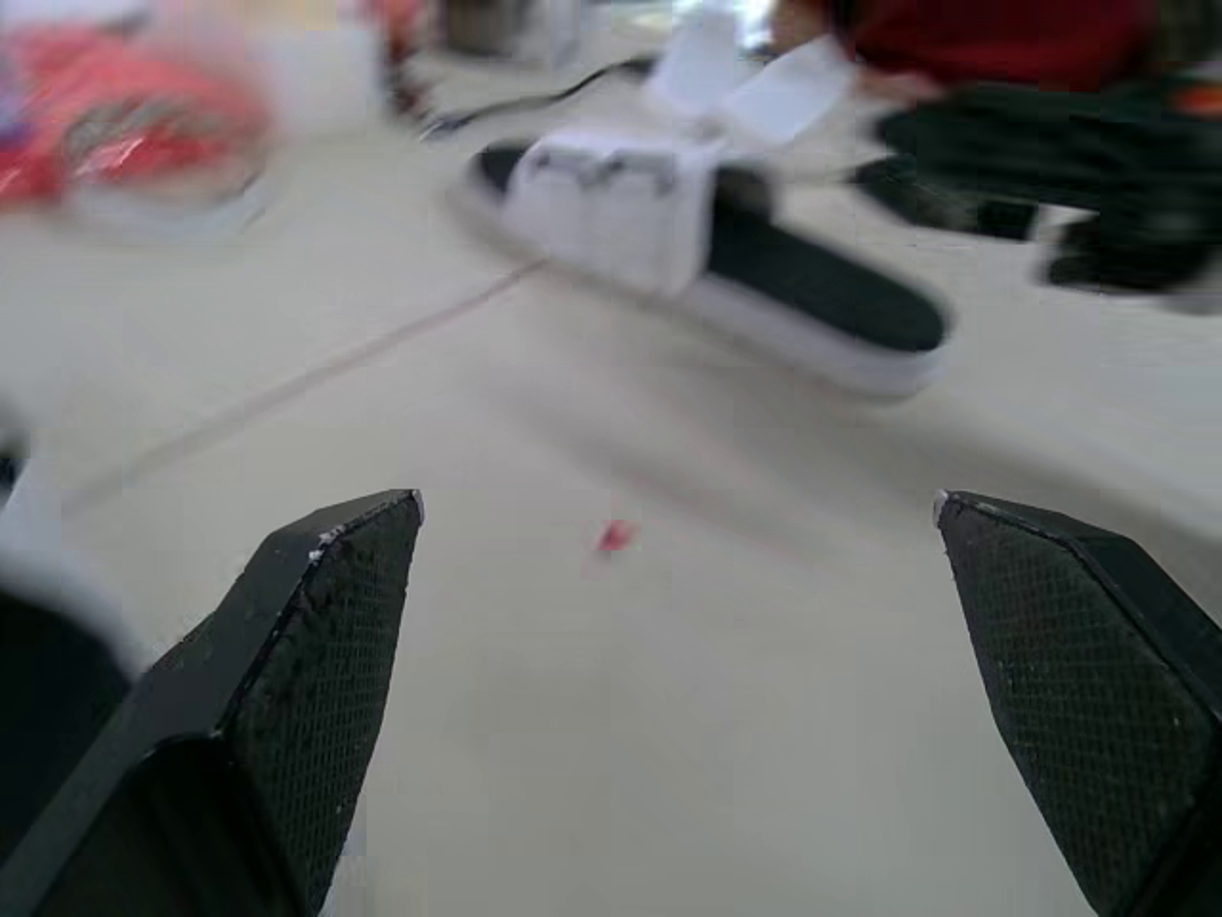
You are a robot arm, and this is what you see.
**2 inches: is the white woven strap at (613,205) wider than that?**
yes

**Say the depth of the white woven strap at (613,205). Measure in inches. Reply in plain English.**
I'd estimate 14.1 inches.

